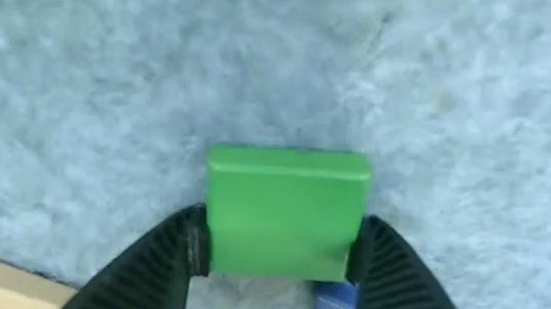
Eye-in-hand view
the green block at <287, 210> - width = 3.3 cm.
